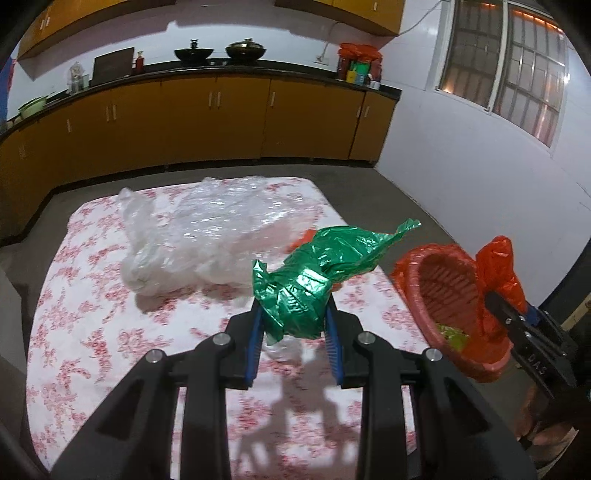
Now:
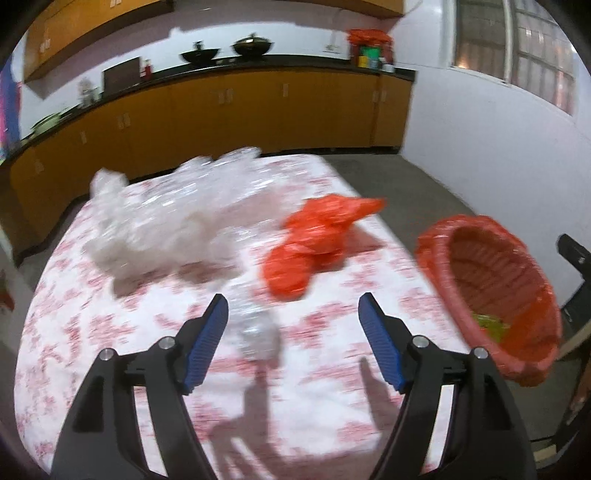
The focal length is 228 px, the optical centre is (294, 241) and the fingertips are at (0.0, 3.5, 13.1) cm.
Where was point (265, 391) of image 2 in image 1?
[285, 394]
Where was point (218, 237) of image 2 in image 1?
[241, 262]
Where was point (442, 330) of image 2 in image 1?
[413, 337]
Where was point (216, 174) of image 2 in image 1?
[235, 202]
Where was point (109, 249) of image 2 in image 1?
[143, 270]
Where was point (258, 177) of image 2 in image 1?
[272, 209]
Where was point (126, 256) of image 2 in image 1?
[158, 276]
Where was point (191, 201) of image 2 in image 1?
[217, 229]
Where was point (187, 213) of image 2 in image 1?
[217, 242]
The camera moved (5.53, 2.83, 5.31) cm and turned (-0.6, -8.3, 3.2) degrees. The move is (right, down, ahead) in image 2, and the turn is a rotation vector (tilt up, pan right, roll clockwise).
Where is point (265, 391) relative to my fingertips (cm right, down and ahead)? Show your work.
Same point in image 1: (285, 394)
Lens distortion: too large to triangulate
Depth by eye ≈ 13.8 cm
Right of the camera ≈ -2.1 cm
Down from the camera ≈ 10.9 cm
Offset = (right, down, depth) - fingertips = (-2.1, 10.9, 13.8) - (0.0, 3.5, 13.1) = (-2.1, 7.4, 0.7) cm
Between the fingers? no
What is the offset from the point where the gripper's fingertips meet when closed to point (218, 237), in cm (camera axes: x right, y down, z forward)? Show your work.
Same point in image 1: (241, 262)
Lens distortion: small
Without the rotation = (241, 262) rotated by (0.6, 8.3, -3.2) degrees = (276, 261)
Disparity in x = 276 - 218 = 58 px
Pixels from centre = 276 - 294 = -18 px
Depth = (focal length * move right - pixels from centre * move ahead) / disparity = (228 * 5.53 - (-18) * 5.31) / 58 = (1260.84 - (-95.58)) / 58 = 1356.42 / 58 = 23.4 cm
Right of the camera ≈ -8.1 cm
Down from the camera ≈ -0.4 cm
Offset = (right, down, depth) - fingertips = (-8.1, -0.4, 23.4) - (0.0, 3.5, 13.1) = (-8.1, -3.9, 10.3) cm
Between the fingers? no
